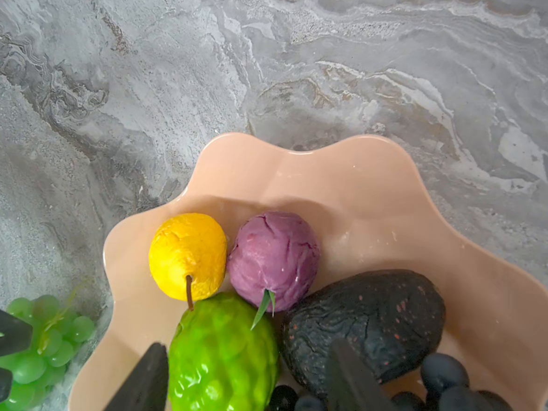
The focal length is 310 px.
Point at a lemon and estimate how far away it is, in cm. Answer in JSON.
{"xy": [187, 262], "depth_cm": 16.7}
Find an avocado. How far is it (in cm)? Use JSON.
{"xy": [369, 317], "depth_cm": 15.3}
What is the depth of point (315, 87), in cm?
26.2
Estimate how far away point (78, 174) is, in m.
0.324
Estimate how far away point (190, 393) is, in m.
0.157
